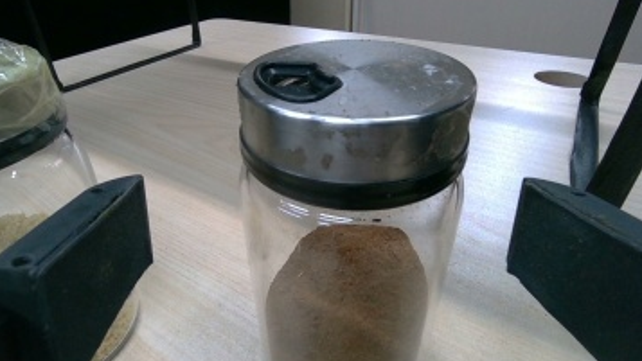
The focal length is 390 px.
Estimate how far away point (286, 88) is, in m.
0.087
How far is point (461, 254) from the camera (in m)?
0.187
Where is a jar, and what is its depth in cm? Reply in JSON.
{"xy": [0, 167], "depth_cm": 10.1}
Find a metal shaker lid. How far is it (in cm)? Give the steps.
Position in the image: (356, 105)
Opposite edges: (241, 124), (468, 124)
Span in the image = 468 - 241 = 227 px
Real span ~ 4.8 cm
Distance = focal length * real span / span in the image = 390 * 4.8 / 227 = 8.2 cm
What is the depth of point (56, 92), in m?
0.120
